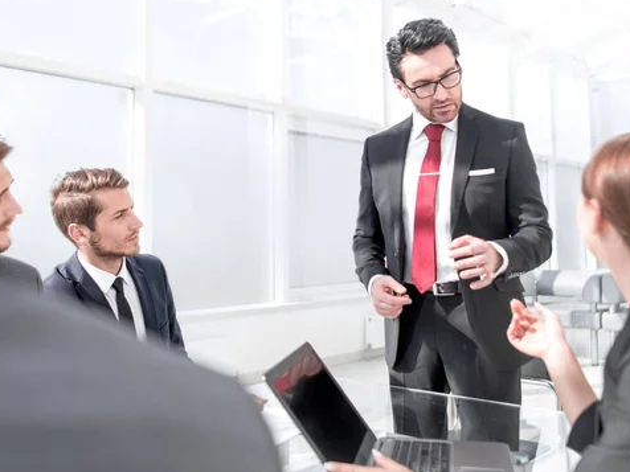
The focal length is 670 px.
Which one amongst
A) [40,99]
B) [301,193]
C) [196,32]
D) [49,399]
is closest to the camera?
[49,399]

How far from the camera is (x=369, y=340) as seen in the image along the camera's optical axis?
6.60 meters

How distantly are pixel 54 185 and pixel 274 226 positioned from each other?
10.9 feet

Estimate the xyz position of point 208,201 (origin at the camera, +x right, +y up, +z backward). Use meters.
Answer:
(-0.87, 0.28, -5.42)

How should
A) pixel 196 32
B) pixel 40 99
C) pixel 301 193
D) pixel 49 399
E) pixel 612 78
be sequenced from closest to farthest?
1. pixel 49 399
2. pixel 40 99
3. pixel 196 32
4. pixel 301 193
5. pixel 612 78

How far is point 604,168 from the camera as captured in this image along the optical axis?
43.0 inches

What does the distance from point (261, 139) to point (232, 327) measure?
168 cm

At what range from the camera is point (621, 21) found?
10.3 meters

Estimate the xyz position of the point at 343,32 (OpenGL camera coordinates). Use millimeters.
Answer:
(283, 2033, -6677)

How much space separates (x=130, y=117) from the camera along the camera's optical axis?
16.0 feet

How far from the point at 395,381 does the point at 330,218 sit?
449 centimetres

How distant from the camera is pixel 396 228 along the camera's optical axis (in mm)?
2029

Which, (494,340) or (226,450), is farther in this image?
(494,340)

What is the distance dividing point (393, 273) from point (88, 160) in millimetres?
3196

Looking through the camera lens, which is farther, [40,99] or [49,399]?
[40,99]

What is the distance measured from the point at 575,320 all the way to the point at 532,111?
4538 mm

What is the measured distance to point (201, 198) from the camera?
17.6 ft

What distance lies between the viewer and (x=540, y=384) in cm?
268

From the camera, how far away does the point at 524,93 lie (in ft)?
32.5

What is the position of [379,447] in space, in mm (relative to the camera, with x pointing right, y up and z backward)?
(146, -483, -1532)

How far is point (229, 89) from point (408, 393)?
162 inches

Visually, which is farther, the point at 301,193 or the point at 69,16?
the point at 301,193

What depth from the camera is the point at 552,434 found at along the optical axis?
1.72 m
